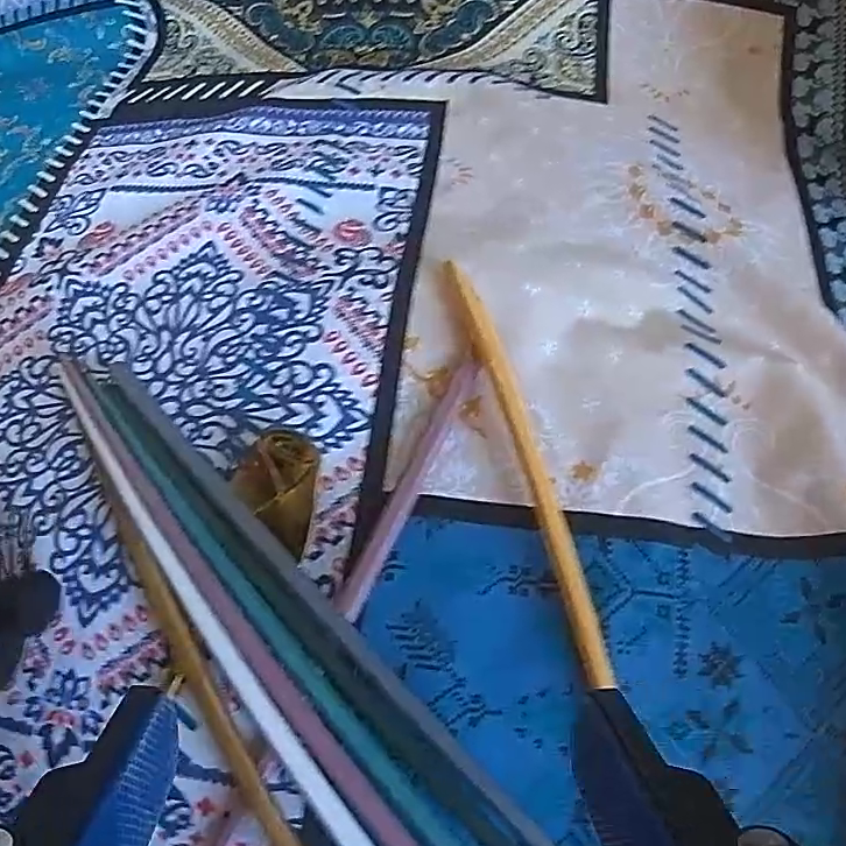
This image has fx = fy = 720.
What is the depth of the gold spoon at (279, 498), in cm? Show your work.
Physical size ≈ 2.4 cm
Endpoints: (257, 518), (320, 461)
Apparent size = √((320 − 257)² + (518 − 461)²) = 85 px
Distance from the camera = focal length × physical size ÷ apparent size = 720 × 2.4 ÷ 85 = 20.3 cm
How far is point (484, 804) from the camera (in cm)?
16.9
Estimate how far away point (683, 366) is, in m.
0.219
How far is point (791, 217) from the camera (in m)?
0.249
